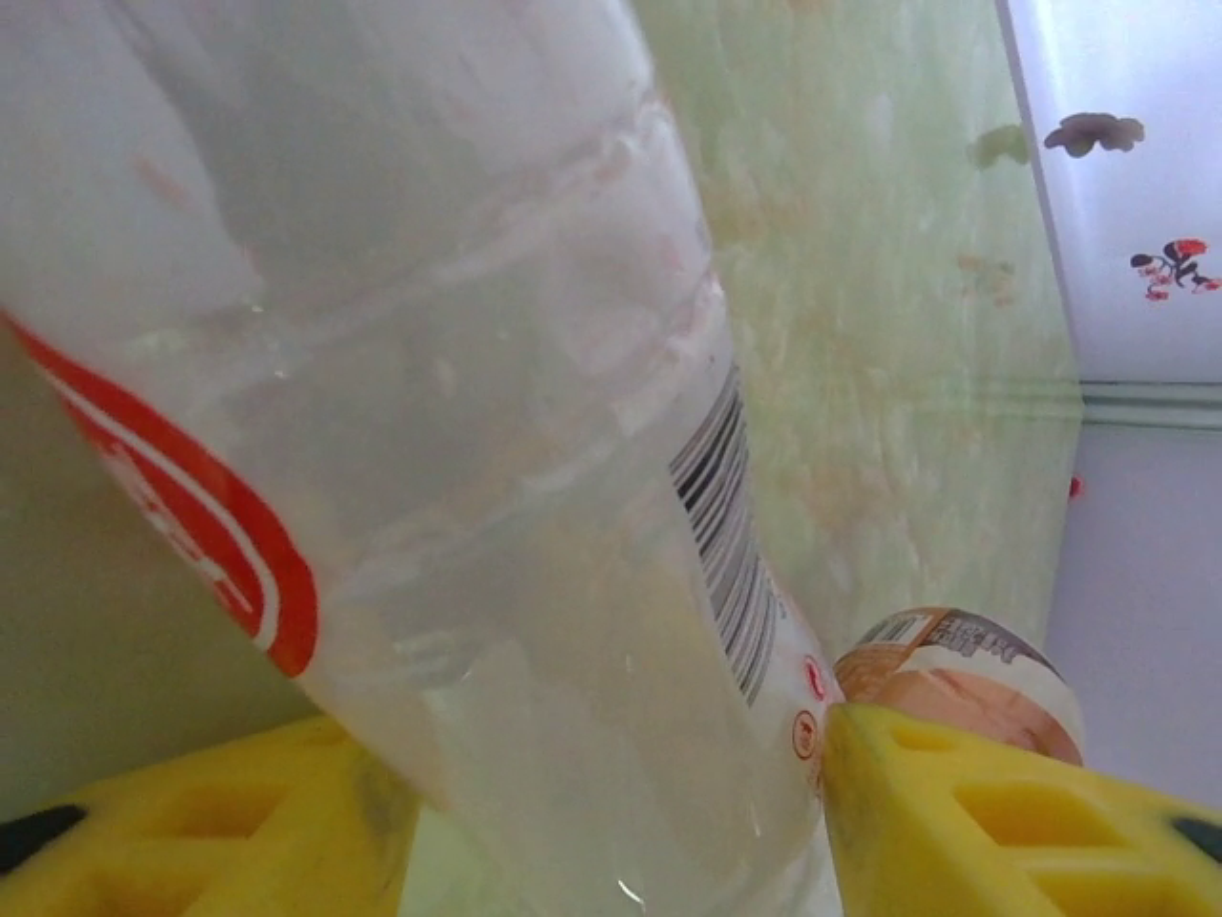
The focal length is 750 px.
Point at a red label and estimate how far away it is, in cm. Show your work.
Position in the image: (222, 530)
Edge pixels: (79, 365), (316, 637)
Span in pixels = sqrt((316 - 79)^2 + (637 - 365)^2) = 361 px
Actual span ≈ 2.8 cm
Depth = focal length * actual span / span in pixels = 750 * 2.8 / 361 = 5.8 cm
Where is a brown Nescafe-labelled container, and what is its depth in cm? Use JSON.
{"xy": [948, 667], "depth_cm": 16.8}
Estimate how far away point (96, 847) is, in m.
0.059
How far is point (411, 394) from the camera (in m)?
0.061
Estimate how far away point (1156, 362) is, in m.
0.557
